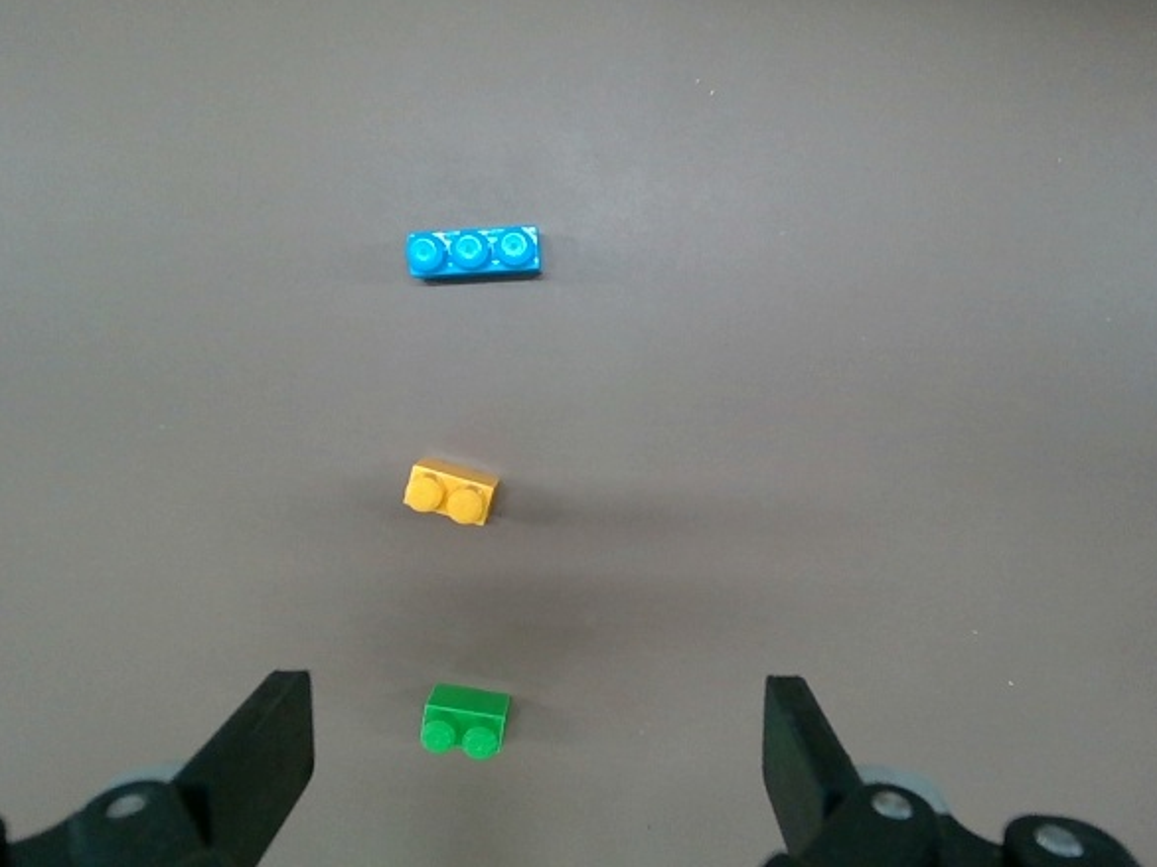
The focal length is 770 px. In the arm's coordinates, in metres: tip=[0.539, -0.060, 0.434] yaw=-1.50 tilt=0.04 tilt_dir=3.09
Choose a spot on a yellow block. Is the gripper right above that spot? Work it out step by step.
Yellow block: at (451, 490)
Going straight down, the gripper lands at: (580, 409)
Offset right in the image: about -0.095 m
Offset up in the image: about -0.052 m
Image right, in the arm's axes = (cos(yaw), sin(yaw)) = (cos(-1.50), sin(-1.50)) = (0.071, -0.997)
Image up, in the arm's axes = (-sin(yaw), cos(yaw)) = (0.997, 0.071)
Move = offset right * image right + offset up * image up = -0.095 * (0.071, -0.997) + (-0.052) * (0.997, 0.071) = (-0.059, 0.091) m
New position = tip + move = (0.539, -0.060) + (-0.059, 0.091) = (0.480, 0.031) m
Length of the move = sqrt((-0.059)^2 + 0.091^2) = 0.108 m
Lined up (within 0.02 m)? 0.108 >= 0.02, so no
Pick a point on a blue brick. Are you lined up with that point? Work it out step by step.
Blue brick: at (468, 253)
Going straight down, the gripper lands at: (580, 409)
Offset right in the image: about -0.075 m
Offset up in the image: about 0.119 m
Image right, in the arm's axes = (cos(yaw), sin(yaw)) = (cos(-1.50), sin(-1.50)) = (0.071, -0.997)
Image up, in the arm's axes = (-sin(yaw), cos(yaw)) = (0.997, 0.071)
Move = offset right * image right + offset up * image up = -0.075 * (0.071, -0.997) + 0.119 * (0.997, 0.071) = (0.113, 0.083) m
New position = tip + move = (0.539, -0.060) + (0.113, 0.083) = (0.652, 0.023) m
Length of the move = sqrt(0.113^2 + 0.083^2) = 0.140 m
Lined up (within 0.02 m)? 0.140 >= 0.02, so no
